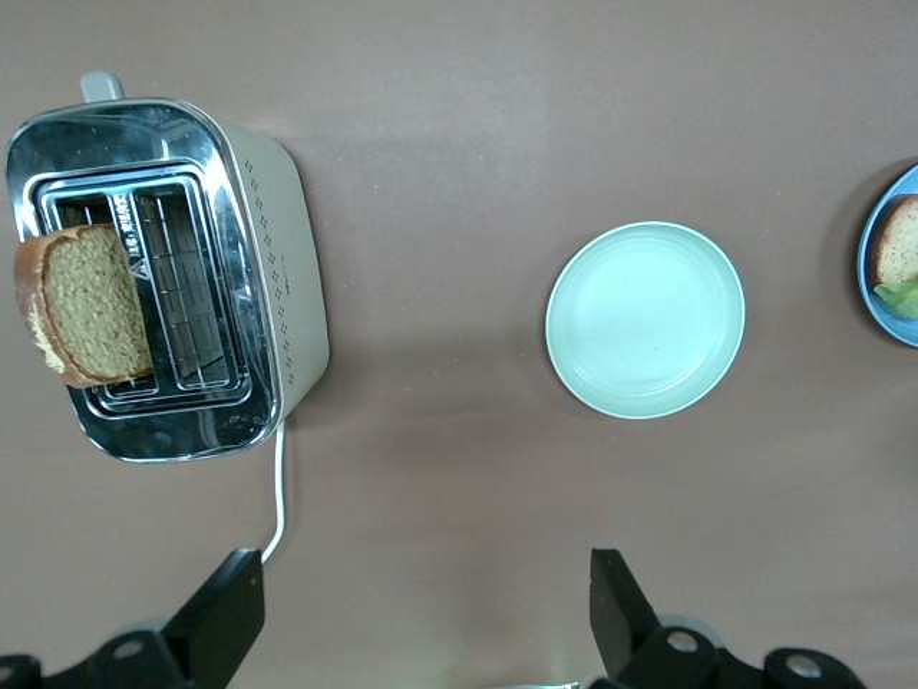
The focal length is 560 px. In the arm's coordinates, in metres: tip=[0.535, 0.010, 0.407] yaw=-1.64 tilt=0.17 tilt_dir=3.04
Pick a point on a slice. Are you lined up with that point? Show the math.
Slice: at (78, 300)
Going straight down, the gripper lands at: (454, 308)
Error right in the image ≈ -0.235 m
Error up in the image ≈ 0.049 m
Image right, in the arm's axes = (cos(yaw), sin(yaw)) = (cos(-1.64), sin(-1.64)) = (-0.069, -0.998)
Image up, in the arm's axes = (-sin(yaw), cos(yaw)) = (0.998, -0.069)
Move = error right × image right + error up × image up = -0.235 × (-0.069, -0.998) + 0.049 × (0.998, -0.069) = (0.065, 0.231) m
New position = tip + move = (0.535, 0.010) + (0.065, 0.231) = (0.600, 0.241) m
Length of the move = √(0.065² + 0.231²) = 0.240 m
Lined up (within 0.02 m)? 0.240 ≥ 0.02, so no
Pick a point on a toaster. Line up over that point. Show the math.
Toaster: at (202, 200)
Going straight down, the gripper lands at: (454, 308)
Error right in the image ≈ -0.158 m
Error up in the image ≈ 0.109 m
Image right, in the arm's axes = (cos(yaw), sin(yaw)) = (cos(-1.64), sin(-1.64)) = (-0.069, -0.998)
Image up, in the arm's axes = (-sin(yaw), cos(yaw)) = (0.998, -0.069)
Move = error right × image right + error up × image up = -0.158 × (-0.069, -0.998) + 0.109 × (0.998, -0.069) = (0.120, 0.150) m
New position = tip + move = (0.535, 0.010) + (0.120, 0.150) = (0.655, 0.160) m
Length of the move = √(0.120² + 0.150²) = 0.192 m
Already lined up (within 0.02 m)? 0.192 ≥ 0.02, so no
